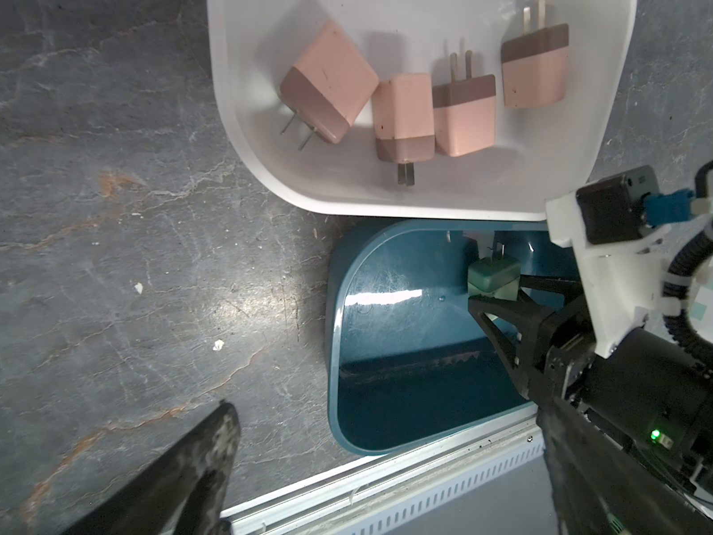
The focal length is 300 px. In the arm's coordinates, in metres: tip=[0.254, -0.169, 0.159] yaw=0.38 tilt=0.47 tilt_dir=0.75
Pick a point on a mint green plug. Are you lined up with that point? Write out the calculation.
Mint green plug: at (492, 274)
Where the gripper would land: (301, 276)
Error right in the image ≈ 0.150 m
Error up in the image ≈ -0.009 m
Image right, in the arm's axes = (cos(yaw), sin(yaw)) = (cos(0.38), sin(0.38)) = (0.929, 0.371)
Image up, in the arm's axes = (-sin(yaw), cos(yaw)) = (-0.371, 0.929)
Move = error right * image right + error up * image up = 0.150 * (0.929, 0.371) + (-0.009) * (-0.371, 0.929) = (0.143, 0.047) m
Goal = tip + move = (0.254, -0.169) + (0.143, 0.047) = (0.397, -0.122) m
Distance to move = sqrt(0.143^2 + 0.047^2) = 0.151 m
Lined up (within 0.02 m)? 0.151 >= 0.02, so no
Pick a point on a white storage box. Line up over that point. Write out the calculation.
White storage box: at (252, 153)
Where the gripper would land: (301, 276)
Error right in the image ≈ -0.026 m
Error up in the image ≈ 0.079 m
Image right, in the arm's axes = (cos(yaw), sin(yaw)) = (cos(0.38), sin(0.38)) = (0.929, 0.371)
Image up, in the arm's axes = (-sin(yaw), cos(yaw)) = (-0.371, 0.929)
Move = error right * image right + error up * image up = -0.026 * (0.929, 0.371) + 0.079 * (-0.371, 0.929) = (-0.053, 0.064) m
Goal = tip + move = (0.254, -0.169) + (-0.053, 0.064) = (0.201, -0.105) m
Distance to move = sqrt((-0.053)^2 + 0.064^2) = 0.083 m
Lined up before moving (within 0.02 m)? 0.083 >= 0.02, so no
